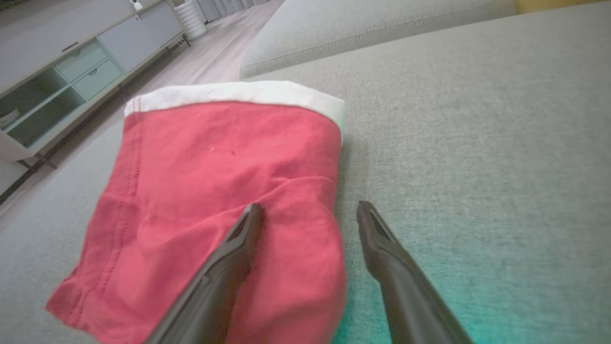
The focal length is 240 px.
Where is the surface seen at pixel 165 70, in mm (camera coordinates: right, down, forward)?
(-1378, -1184, 2277)

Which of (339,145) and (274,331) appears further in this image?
(339,145)

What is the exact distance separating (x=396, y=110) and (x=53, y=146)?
7.732ft

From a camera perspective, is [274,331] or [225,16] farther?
[225,16]

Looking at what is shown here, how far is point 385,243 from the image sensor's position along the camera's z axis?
0.269ft

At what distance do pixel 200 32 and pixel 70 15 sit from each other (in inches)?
52.34

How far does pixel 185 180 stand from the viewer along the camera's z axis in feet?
0.395

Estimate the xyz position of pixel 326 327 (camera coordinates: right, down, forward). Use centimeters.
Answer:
(0.7, 4.9, 8.3)

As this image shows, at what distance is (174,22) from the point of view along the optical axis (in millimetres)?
2479

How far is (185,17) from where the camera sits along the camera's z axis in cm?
270.1

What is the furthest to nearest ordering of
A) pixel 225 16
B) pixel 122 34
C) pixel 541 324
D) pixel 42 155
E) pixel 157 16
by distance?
pixel 225 16
pixel 157 16
pixel 122 34
pixel 42 155
pixel 541 324

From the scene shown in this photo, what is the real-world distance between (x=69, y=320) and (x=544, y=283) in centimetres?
20.6

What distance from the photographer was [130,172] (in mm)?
146

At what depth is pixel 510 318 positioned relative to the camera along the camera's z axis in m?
0.081

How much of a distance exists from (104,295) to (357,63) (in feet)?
0.905

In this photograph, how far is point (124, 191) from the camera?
0.142 meters

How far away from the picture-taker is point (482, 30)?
0.708 feet

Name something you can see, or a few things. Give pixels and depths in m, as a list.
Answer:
- cushion (310, 209): 0.099 m
